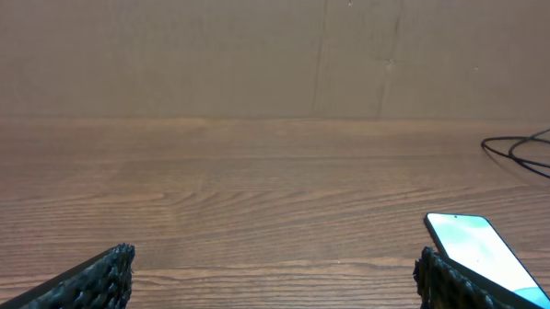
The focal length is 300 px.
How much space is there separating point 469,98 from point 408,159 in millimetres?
283

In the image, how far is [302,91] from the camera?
599mm

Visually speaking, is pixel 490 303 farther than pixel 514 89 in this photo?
No

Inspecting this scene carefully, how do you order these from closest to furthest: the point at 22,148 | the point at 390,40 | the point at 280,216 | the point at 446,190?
the point at 280,216, the point at 446,190, the point at 22,148, the point at 390,40

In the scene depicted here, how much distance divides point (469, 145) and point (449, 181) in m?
0.159

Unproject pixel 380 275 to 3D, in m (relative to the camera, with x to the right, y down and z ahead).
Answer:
(0.105, 0.120, 0.291)

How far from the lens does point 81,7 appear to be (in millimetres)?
494

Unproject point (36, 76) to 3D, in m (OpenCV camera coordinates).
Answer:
(-0.423, -0.138, 0.535)

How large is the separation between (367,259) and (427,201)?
0.148m

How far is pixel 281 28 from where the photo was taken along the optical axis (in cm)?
54.1

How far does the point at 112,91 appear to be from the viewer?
1.844 feet

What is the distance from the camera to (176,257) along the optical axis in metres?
0.301

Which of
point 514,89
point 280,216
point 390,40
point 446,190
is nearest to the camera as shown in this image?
point 280,216

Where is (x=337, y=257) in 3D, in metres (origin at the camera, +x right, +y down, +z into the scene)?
(0.066, 0.108, 0.310)

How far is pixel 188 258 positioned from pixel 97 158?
10.11 inches

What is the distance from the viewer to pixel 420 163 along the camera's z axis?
0.487 meters

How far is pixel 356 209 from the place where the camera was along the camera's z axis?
0.379 metres

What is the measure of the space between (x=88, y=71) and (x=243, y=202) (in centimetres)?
39.6

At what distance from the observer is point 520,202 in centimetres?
40.4

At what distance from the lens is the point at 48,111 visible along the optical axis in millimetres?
567

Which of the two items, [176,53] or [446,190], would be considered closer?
[446,190]

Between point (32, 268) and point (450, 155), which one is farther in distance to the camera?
point (450, 155)

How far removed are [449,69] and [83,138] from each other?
2.310 ft
